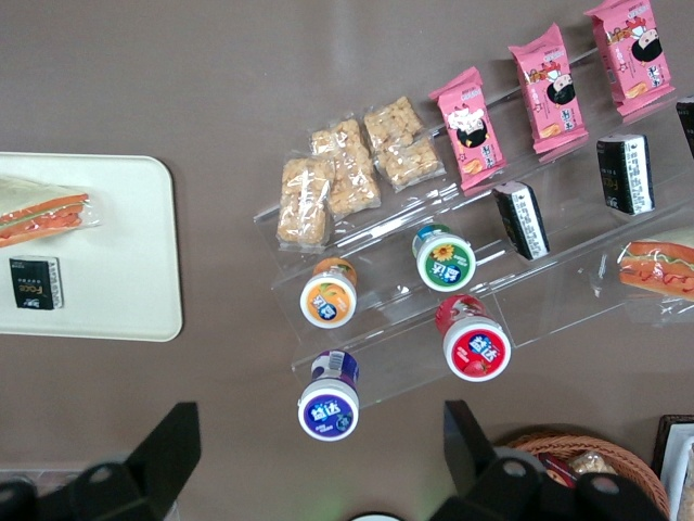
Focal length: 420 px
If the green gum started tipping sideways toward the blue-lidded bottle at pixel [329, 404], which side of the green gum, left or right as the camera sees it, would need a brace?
left
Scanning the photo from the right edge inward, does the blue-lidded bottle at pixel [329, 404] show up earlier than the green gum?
no
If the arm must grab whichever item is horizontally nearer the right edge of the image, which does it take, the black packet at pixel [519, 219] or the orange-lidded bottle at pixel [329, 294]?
the black packet
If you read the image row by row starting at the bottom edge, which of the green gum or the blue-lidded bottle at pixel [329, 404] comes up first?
the blue-lidded bottle
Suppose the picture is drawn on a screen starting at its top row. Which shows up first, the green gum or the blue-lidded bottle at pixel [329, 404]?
the green gum
